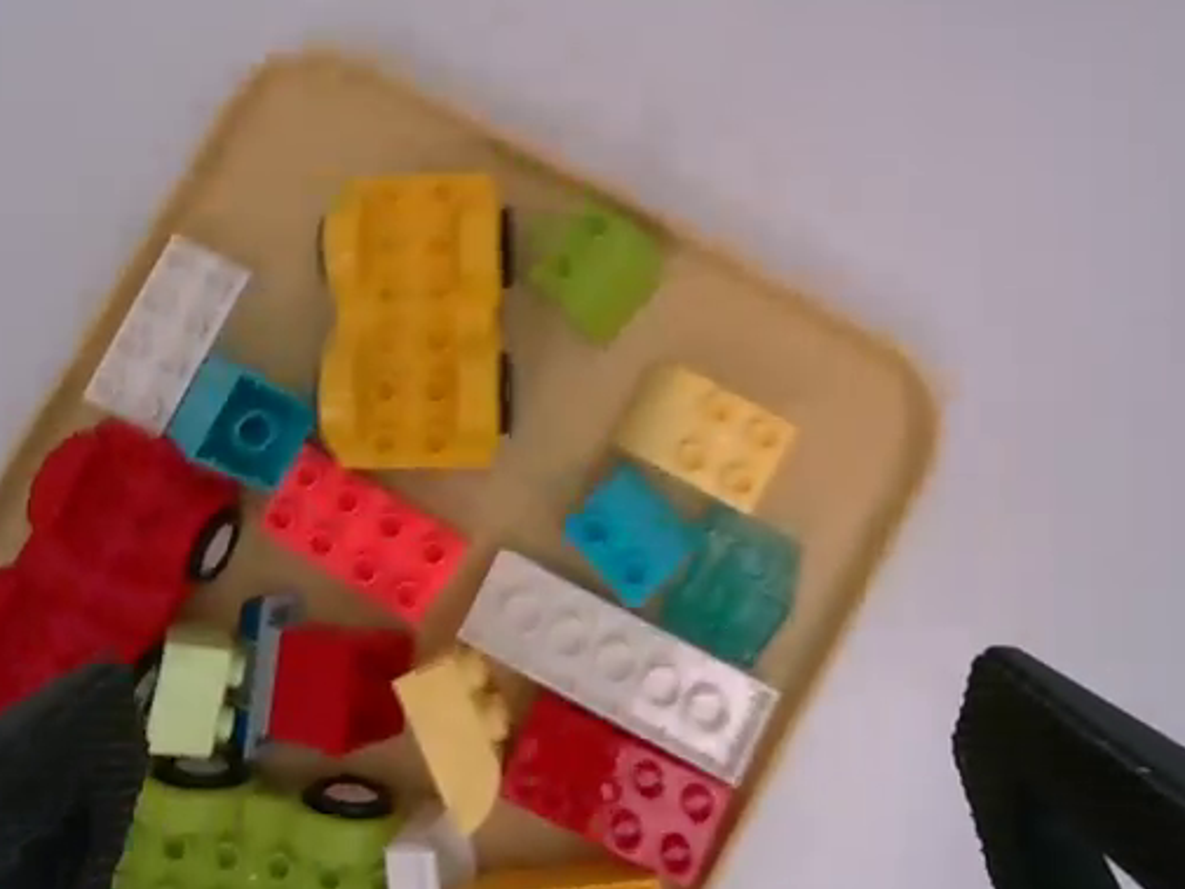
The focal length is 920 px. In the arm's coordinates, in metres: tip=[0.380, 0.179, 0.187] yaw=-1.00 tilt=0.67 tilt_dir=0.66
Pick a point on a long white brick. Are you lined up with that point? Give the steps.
Long white brick: at (620, 662)
Going straight down, the gripper lands at: (593, 616)
Error right in the image ≈ 0.008 m
Error up in the image ≈ -0.015 m
Image right, in the arm's axes = (cos(yaw), sin(yaw)) = (cos(-1.00), sin(-1.00)) = (0.540, -0.841)
Image up, in the arm's axes = (-sin(yaw), cos(yaw)) = (0.841, 0.540)
Move = error right × image right + error up × image up = 0.008 × (0.540, -0.841) + (-0.015) × (0.841, 0.540) = (-0.008, -0.015) m
Target = tip + move = (0.380, 0.179) + (-0.008, -0.015) = (0.372, 0.164) m
Length of the move = √((-0.008)² + (-0.015)²) = 0.017 m
Lined up (within 0.02 m)? 0.017 < 0.02, so yes
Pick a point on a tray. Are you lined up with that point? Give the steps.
Tray: at (878, 416)
Going straight down, the gripper lands at: (593, 616)
Error right in the image ≈ 0.097 m
Error up in the image ≈ 0.065 m
Image right, in the arm's axes = (cos(yaw), sin(yaw)) = (cos(-1.00), sin(-1.00)) = (0.540, -0.841)
Image up, in the arm's axes = (-sin(yaw), cos(yaw)) = (0.841, 0.540)
Move = error right × image right + error up × image up = 0.097 × (0.540, -0.841) + 0.065 × (0.841, 0.540) = (0.107, -0.046) m
Target = tip + move = (0.380, 0.179) + (0.107, -0.046) = (0.487, 0.133) m
Length of the move = √(0.107² + (-0.046)²) = 0.116 m
Lined up (within 0.02 m)? 0.116 ≥ 0.02, so no
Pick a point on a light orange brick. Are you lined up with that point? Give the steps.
Light orange brick: at (709, 437)
Going straight down, the gripper lands at: (593, 616)
Error right in the image ≈ 0.038 m
Error up in the image ≈ 0.055 m
Image right, in the arm's axes = (cos(yaw), sin(yaw)) = (cos(-1.00), sin(-1.00)) = (0.540, -0.841)
Image up, in the arm's axes = (-sin(yaw), cos(yaw)) = (0.841, 0.540)
Move = error right × image right + error up × image up = 0.038 × (0.540, -0.841) + 0.055 × (0.841, 0.540) = (0.067, -0.002) m
Target = tip + move = (0.380, 0.179) + (0.067, -0.002) = (0.447, 0.177) m
Length of the move = √(0.067² + (-0.002)²) = 0.067 m
Lined up (within 0.02 m)? 0.067 ≥ 0.02, so no
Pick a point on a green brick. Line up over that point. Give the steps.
Green brick: at (597, 266)
Going straight down, the gripper lands at: (593, 616)
Error right in the image ≈ 0.003 m
Error up in the image ≈ 0.110 m
Image right, in the arm's axes = (cos(yaw), sin(yaw)) = (cos(-1.00), sin(-1.00)) = (0.540, -0.841)
Image up, in the arm's axes = (-sin(yaw), cos(yaw)) = (0.841, 0.540)
Move = error right × image right + error up × image up = 0.003 × (0.540, -0.841) + 0.110 × (0.841, 0.540) = (0.094, 0.057) m
Target = tip + move = (0.380, 0.179) + (0.094, 0.057) = (0.474, 0.236) m
Length of the move = √(0.094² + 0.057²) = 0.110 m
Already lined up (within 0.02 m)? 0.110 ≥ 0.02, so no
